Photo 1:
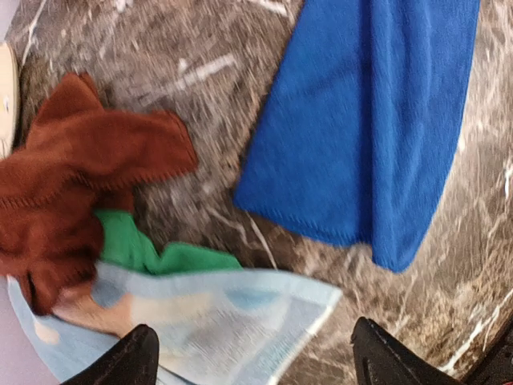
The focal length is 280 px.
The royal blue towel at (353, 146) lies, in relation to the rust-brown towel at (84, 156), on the right side of it in the image.
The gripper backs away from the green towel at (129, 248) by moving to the right.
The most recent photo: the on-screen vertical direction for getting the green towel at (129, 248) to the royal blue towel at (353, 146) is up
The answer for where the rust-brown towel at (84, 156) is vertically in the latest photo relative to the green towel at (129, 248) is up.
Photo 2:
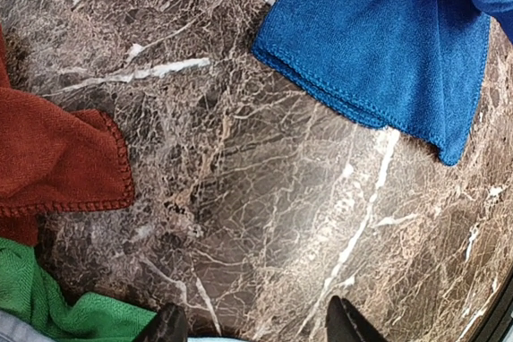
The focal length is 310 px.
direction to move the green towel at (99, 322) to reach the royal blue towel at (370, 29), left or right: right
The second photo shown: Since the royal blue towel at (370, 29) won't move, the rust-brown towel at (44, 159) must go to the right in the image to meet it.
